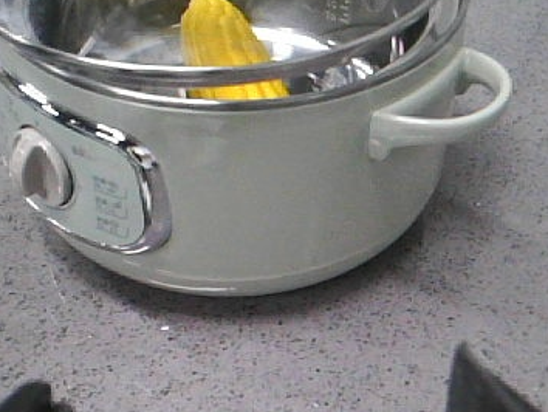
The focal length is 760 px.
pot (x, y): (260, 202)
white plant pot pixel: Not in this picture.
